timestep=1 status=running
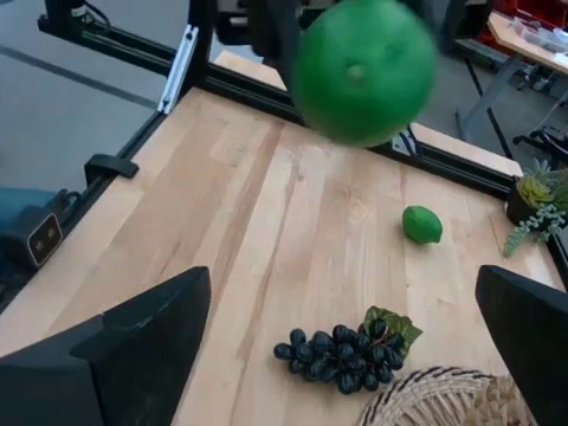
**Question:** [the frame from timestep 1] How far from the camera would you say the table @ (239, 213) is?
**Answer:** 20.5 inches

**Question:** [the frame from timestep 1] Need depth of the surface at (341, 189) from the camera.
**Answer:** 24.3 inches

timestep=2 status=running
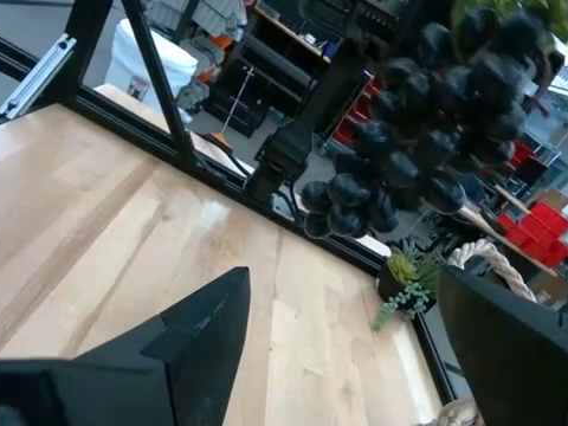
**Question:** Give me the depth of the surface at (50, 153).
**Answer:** 20.2 inches

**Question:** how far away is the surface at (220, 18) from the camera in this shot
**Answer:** 87.7 inches

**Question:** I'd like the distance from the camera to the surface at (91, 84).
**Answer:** 91.9 inches

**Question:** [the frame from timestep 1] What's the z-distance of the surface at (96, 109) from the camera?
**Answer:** 70.3 inches

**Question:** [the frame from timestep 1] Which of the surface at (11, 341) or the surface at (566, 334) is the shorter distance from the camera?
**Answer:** the surface at (566, 334)

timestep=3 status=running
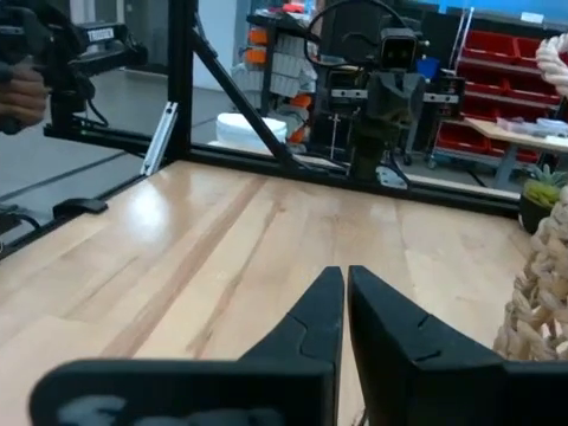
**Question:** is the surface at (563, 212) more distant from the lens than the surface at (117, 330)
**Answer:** no

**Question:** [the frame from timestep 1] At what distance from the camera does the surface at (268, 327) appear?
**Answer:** 16.5 inches

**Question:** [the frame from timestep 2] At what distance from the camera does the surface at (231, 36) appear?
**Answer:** 92.0 inches

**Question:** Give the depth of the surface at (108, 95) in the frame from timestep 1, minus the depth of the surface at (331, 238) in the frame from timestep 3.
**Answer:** 53.5 inches

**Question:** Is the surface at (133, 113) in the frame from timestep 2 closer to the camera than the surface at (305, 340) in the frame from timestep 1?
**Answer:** no

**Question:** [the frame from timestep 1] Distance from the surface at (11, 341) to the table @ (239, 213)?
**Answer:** 10.9 inches

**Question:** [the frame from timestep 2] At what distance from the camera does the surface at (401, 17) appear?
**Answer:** 8.6 inches

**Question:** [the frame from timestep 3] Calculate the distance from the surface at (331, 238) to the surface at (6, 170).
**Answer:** 109.4 inches

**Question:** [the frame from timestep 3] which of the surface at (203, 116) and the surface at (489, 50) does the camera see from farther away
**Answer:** the surface at (203, 116)

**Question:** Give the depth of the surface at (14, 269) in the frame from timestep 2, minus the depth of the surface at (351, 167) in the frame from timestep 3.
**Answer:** -13.4 inches

